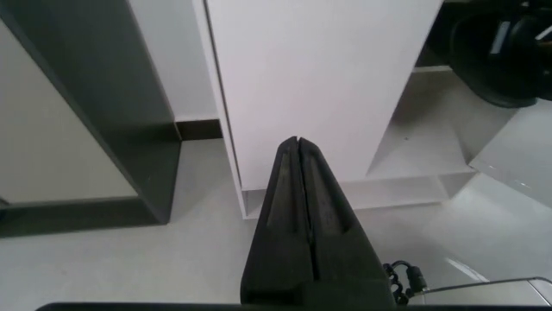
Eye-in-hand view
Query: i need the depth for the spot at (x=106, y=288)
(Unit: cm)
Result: approx. 54.6cm
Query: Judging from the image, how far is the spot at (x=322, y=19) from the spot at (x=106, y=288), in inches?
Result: approx. 23.8in
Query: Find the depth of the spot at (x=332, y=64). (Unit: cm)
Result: approx. 33.3cm
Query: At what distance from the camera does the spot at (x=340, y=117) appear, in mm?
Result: approx. 403mm
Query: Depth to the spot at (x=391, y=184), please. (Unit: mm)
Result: approx. 653mm
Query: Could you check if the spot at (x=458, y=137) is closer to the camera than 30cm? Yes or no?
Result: no
